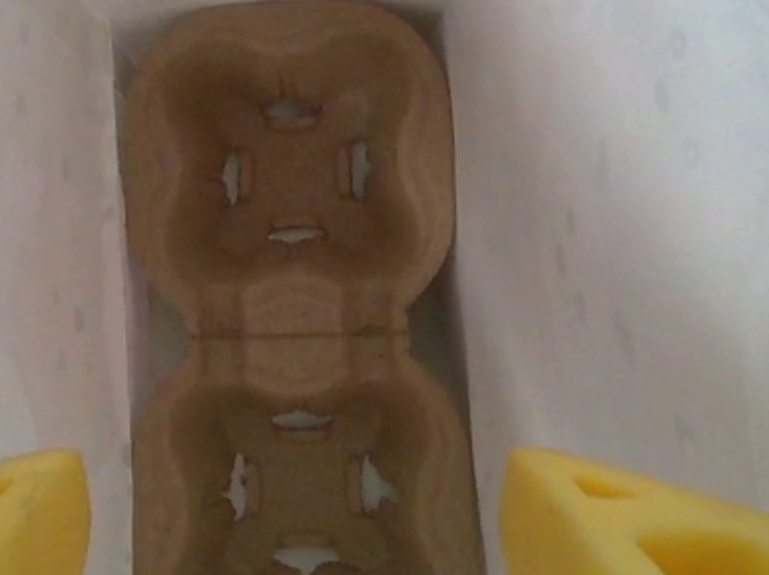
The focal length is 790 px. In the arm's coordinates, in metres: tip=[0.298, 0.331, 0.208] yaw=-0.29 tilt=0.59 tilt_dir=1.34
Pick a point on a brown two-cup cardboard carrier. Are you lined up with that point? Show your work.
Brown two-cup cardboard carrier: pixel (291, 341)
Going straight down, the gripper lands at: (308, 374)
Gap right in the picture ≈ -0.005 m
Gap up in the picture ≈ 0.011 m
Picture right, in the arm's axes = (cos(yaw), sin(yaw)) = (cos(-0.29), sin(-0.29)) = (0.958, -0.286)
Picture up, in the arm's axes = (-sin(yaw), cos(yaw)) = (0.286, 0.958)
Move = gap right × picture right + gap up × picture up = -0.005 × (0.958, -0.286) + 0.011 × (0.286, 0.958) = (-0.002, 0.012) m
New position = tip + move = (0.298, 0.331) + (-0.002, 0.012) = (0.296, 0.343) m
Length of the move = √((-0.002)² + 0.012²) = 0.012 m
Lined up (within 0.02 m)? 0.012 < 0.02, so yes
